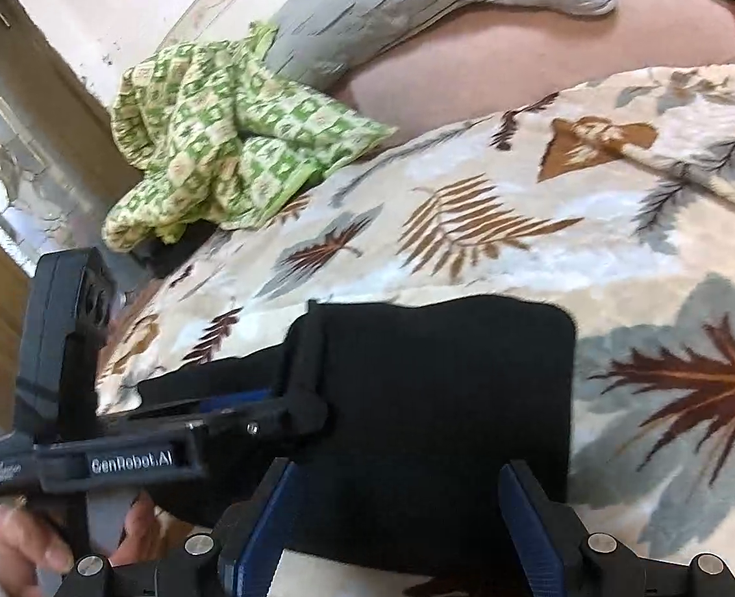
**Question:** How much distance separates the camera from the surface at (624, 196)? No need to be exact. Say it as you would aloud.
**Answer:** Twenty-five centimetres

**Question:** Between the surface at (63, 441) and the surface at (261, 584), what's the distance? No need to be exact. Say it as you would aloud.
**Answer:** Eleven centimetres

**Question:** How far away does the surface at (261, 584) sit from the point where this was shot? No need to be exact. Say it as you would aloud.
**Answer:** Seven centimetres

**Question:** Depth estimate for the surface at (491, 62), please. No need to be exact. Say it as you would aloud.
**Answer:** Fifty centimetres

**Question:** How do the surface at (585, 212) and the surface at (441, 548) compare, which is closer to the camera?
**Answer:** The surface at (441, 548)

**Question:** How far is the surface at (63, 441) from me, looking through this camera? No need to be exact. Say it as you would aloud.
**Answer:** Twelve centimetres

